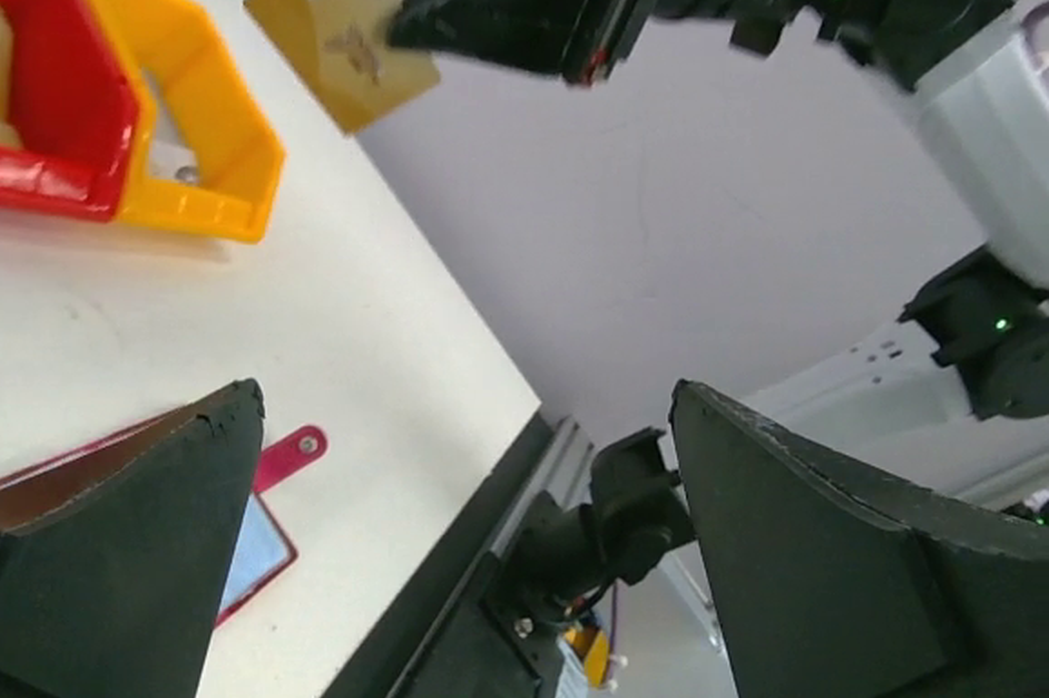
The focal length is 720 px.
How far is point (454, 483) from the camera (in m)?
0.573
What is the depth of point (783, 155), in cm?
75.6
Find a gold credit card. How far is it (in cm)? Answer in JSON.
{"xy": [342, 31], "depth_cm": 28.7}
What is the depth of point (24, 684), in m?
0.071
